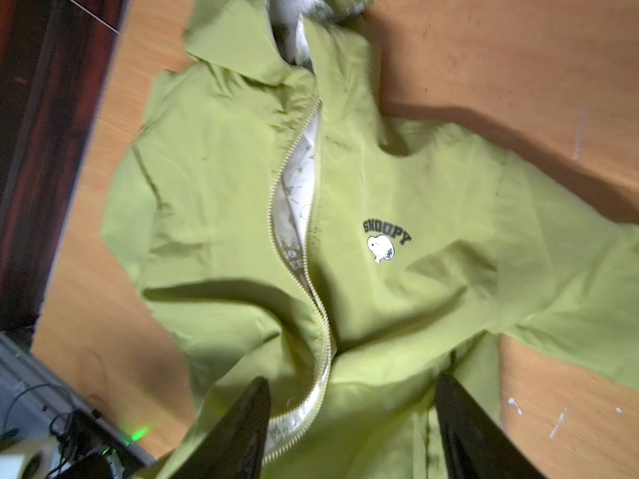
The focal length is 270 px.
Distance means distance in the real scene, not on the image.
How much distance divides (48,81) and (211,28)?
36.5 centimetres

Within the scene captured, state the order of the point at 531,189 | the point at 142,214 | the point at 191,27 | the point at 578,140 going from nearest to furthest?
the point at 531,189
the point at 578,140
the point at 191,27
the point at 142,214

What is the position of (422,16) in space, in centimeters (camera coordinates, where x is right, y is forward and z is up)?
(11.6, 28.3, 23.3)

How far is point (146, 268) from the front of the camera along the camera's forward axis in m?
0.36

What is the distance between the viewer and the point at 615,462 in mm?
214

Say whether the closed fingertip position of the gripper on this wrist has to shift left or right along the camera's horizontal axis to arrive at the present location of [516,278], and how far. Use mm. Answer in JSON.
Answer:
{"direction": "right", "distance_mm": 149}

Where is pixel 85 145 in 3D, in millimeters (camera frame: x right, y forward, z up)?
(-427, 546, 163)

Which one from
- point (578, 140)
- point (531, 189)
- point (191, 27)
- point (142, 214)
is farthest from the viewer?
point (142, 214)

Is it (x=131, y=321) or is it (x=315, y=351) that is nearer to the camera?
(x=315, y=351)

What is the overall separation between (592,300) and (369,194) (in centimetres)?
20.2

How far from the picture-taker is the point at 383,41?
11.73 inches

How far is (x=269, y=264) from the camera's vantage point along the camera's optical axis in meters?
0.34

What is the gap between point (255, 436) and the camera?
0.286 feet

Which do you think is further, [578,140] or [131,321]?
[131,321]

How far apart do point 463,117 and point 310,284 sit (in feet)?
0.77

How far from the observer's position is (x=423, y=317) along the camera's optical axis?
0.813 ft

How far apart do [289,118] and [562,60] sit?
0.913 feet

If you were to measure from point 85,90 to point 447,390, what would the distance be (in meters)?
0.69

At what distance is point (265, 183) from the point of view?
333 mm

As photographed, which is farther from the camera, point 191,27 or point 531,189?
point 191,27

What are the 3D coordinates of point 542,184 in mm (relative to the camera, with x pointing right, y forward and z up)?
(188, 204, 44)

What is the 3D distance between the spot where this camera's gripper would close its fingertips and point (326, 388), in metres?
0.22

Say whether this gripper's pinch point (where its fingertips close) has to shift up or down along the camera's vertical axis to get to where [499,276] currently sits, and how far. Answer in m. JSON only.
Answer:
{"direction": "up", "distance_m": 0.021}

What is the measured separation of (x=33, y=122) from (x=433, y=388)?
0.68 meters

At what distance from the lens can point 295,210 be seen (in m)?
0.33

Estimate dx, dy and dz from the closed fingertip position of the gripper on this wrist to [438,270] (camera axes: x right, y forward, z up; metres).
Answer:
(0.104, 0.148, 0.022)

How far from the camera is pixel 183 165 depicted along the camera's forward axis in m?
0.36
